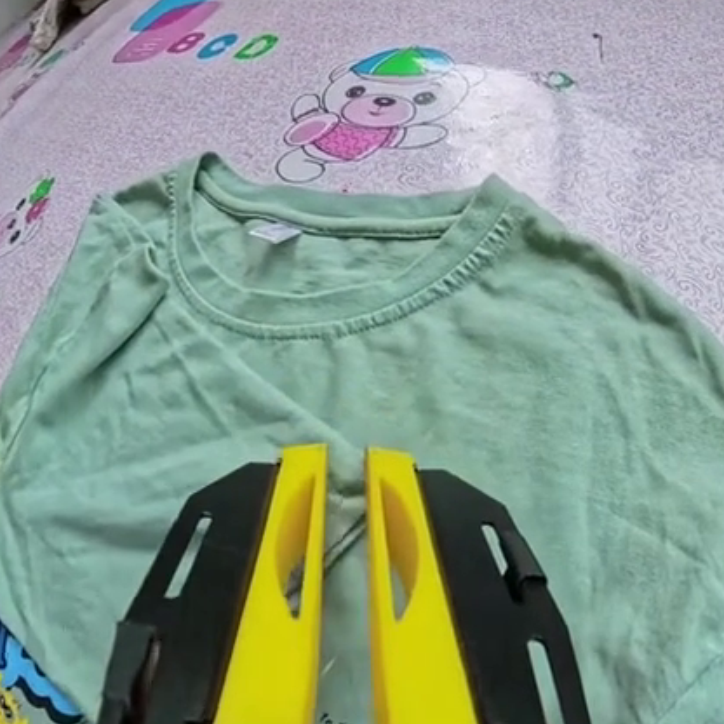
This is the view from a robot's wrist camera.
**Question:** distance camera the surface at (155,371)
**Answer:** ~0.406 m

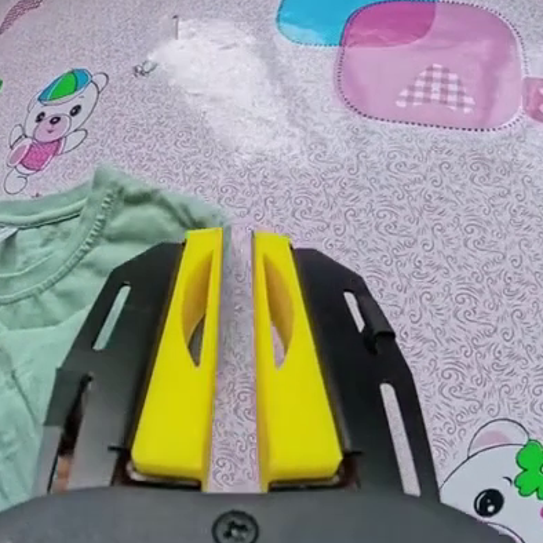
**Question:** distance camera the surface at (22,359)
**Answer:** ~0.404 m

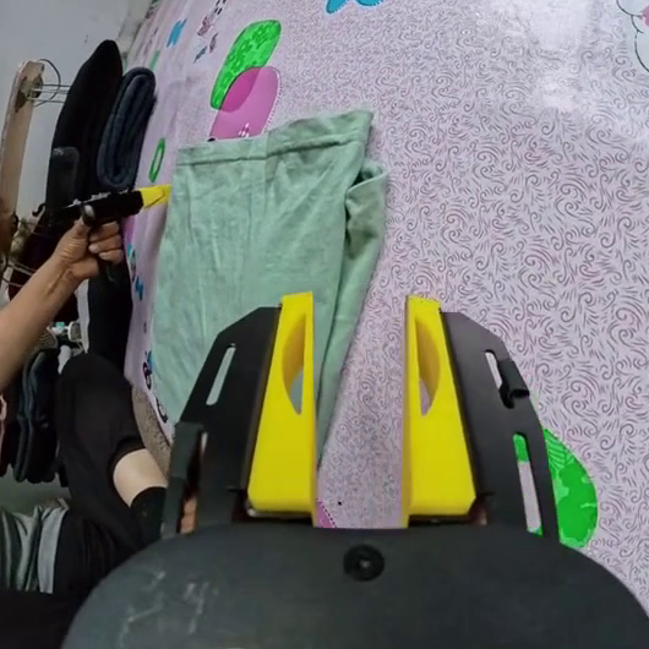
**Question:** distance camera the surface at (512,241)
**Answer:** ~0.235 m

